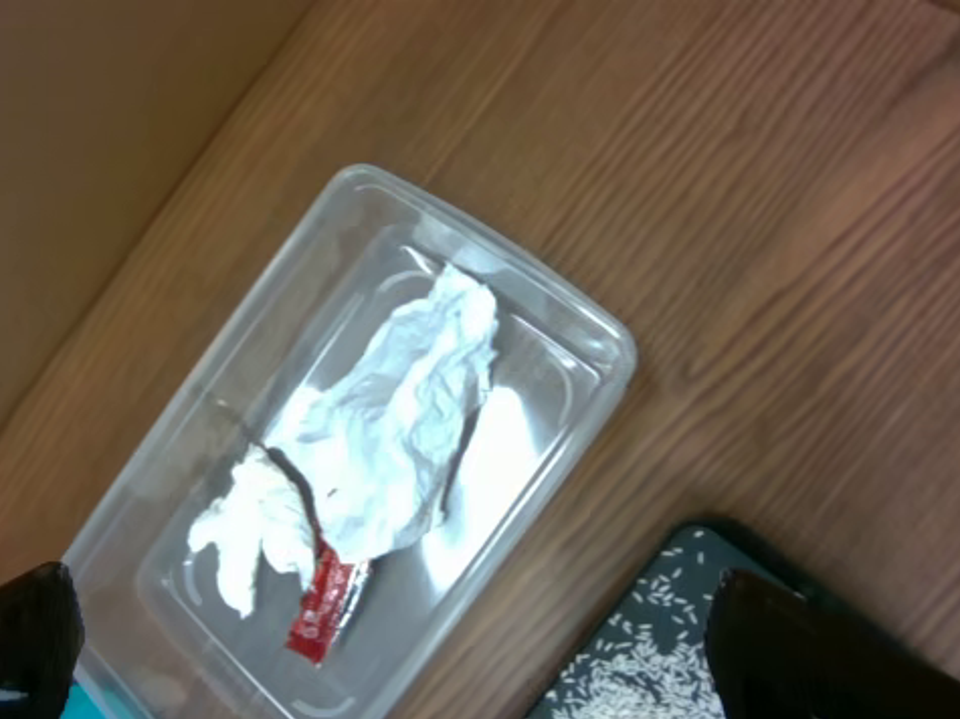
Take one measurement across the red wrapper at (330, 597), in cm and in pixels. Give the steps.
Physical span ≈ 5.8 cm
Edges: (309, 659), (342, 564)
Span in the image = √((342 − 309)² + (659 − 564)²) = 101 px
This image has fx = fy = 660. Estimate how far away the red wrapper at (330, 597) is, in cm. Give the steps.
Depth = focal length × physical span / span in the image = 660 × 5.8 / 101 = 37.9 cm
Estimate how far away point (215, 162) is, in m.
0.51
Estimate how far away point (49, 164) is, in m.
0.42
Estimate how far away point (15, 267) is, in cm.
45.0
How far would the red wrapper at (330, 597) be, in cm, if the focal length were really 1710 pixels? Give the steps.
Depth = focal length × physical span / span in the image = 1710 × 5.8 / 101 = 98.2 cm
